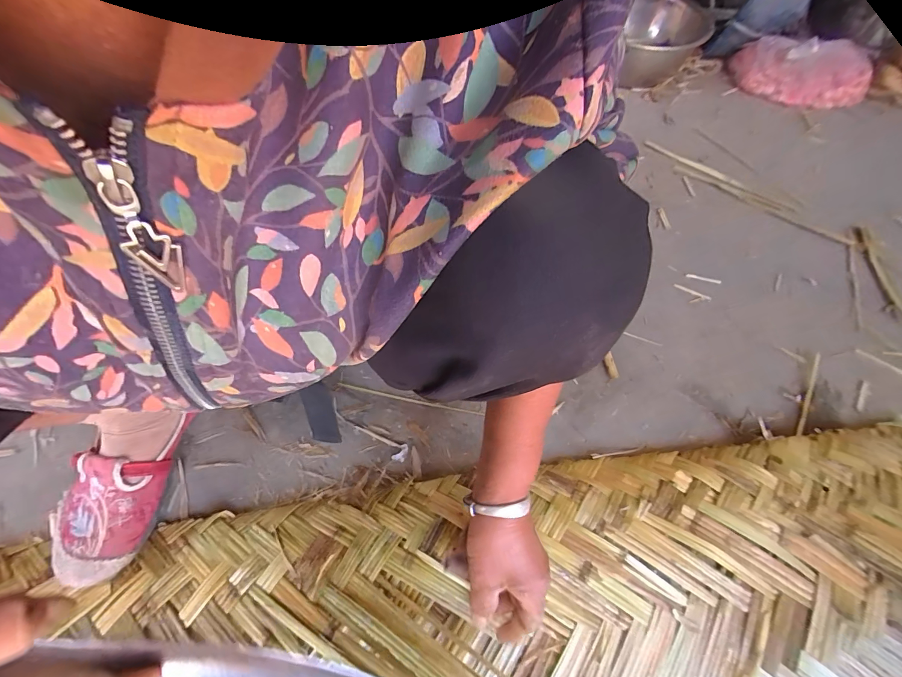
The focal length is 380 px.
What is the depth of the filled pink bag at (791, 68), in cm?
100.6
